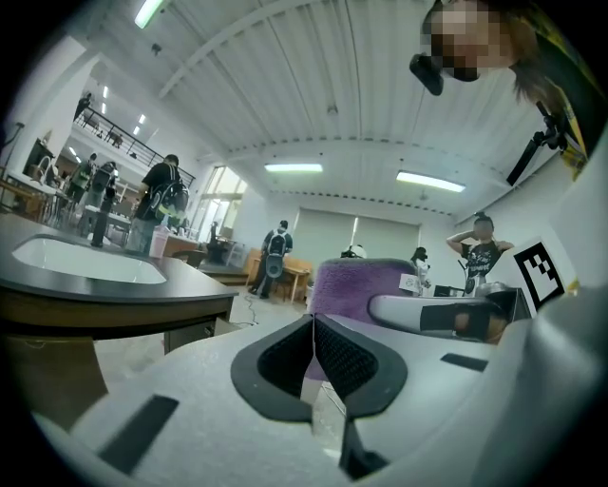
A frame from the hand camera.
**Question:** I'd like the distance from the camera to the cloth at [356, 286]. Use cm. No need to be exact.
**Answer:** 14cm

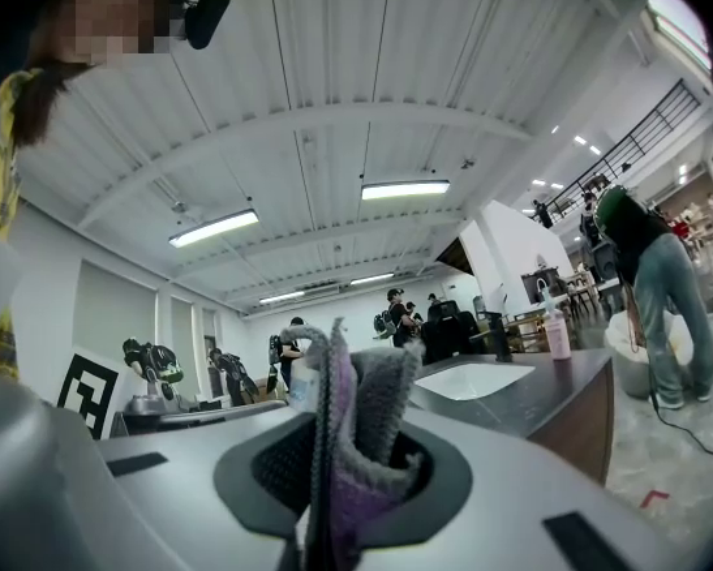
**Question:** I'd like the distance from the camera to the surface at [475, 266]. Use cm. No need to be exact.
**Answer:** 384cm

